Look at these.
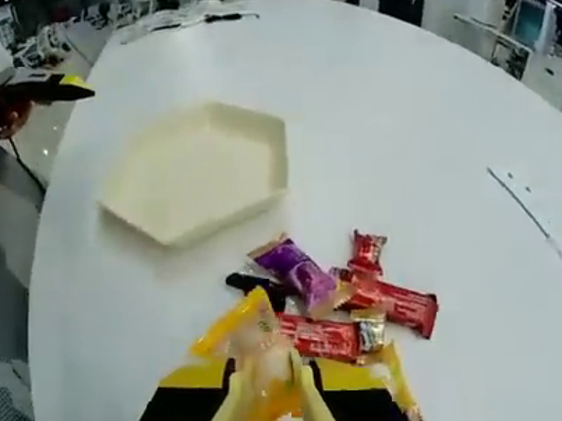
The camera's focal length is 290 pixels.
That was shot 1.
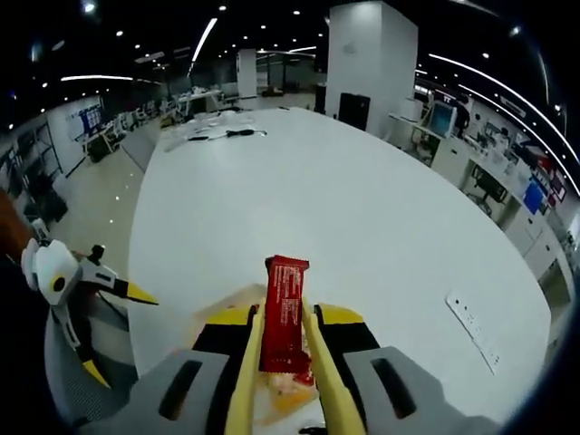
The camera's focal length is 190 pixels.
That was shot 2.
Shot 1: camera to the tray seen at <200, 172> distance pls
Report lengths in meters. About 0.320 meters
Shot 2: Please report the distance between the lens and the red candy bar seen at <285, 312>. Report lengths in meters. About 0.111 meters
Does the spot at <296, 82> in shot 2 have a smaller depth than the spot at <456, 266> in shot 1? No
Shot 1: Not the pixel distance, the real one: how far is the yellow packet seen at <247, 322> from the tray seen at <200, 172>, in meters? About 0.220 meters
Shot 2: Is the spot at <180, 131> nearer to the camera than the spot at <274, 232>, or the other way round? The spot at <274, 232>
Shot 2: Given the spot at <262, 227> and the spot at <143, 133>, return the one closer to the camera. The spot at <262, 227>
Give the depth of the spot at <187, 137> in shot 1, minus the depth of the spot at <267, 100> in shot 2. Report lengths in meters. -4.417 meters
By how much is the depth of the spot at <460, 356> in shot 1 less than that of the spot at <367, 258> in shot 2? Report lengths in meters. 0.180 meters
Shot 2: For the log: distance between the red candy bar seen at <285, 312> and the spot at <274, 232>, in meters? About 0.302 meters
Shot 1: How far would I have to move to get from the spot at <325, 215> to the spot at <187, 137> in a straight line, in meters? About 0.213 meters
